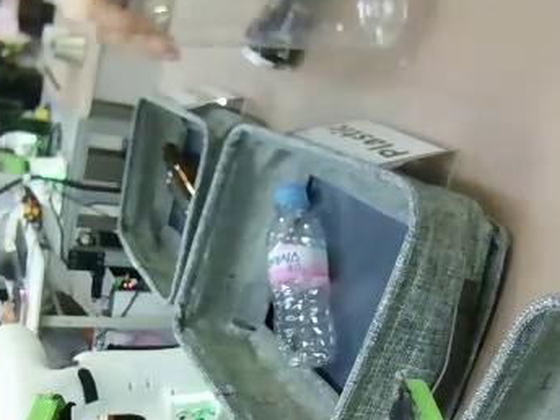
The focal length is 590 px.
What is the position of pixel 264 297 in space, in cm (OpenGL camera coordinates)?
(-1.5, -8.9, -60.6)

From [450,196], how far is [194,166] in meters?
0.484

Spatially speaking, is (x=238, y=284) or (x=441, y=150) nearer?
(x=441, y=150)

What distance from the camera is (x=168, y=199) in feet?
2.883

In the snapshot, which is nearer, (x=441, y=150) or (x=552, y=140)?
(x=552, y=140)

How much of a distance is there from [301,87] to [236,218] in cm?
15.5

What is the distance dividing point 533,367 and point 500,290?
0.088m

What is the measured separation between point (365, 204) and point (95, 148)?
6.606 feet

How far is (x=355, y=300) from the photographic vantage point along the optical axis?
50.8 centimetres

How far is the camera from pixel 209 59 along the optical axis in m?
0.837

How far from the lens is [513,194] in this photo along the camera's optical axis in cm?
38.4

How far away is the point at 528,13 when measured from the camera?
0.380 meters

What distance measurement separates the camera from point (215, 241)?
0.597m

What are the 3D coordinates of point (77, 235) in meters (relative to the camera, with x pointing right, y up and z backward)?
(-0.831, -0.097, -2.345)

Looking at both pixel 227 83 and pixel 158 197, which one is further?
pixel 158 197

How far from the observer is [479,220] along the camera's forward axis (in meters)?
0.379

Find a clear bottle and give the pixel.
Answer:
(295,0)

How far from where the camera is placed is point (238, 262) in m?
0.610
